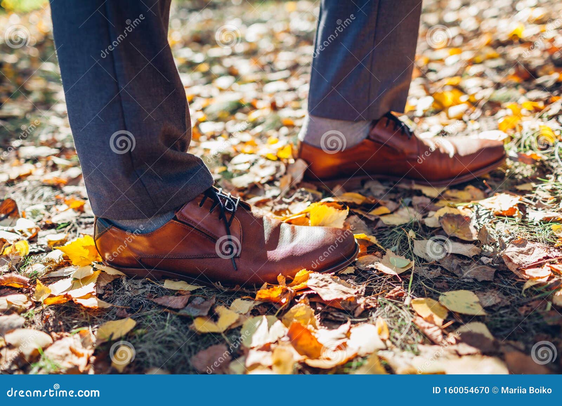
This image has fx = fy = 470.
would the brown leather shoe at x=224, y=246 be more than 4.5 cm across Yes.
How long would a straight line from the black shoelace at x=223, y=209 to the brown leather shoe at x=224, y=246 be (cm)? 4 cm.
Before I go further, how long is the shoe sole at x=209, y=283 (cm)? 28 cm.
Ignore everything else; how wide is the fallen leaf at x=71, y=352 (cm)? 4 cm.
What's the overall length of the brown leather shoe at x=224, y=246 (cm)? 29 cm.
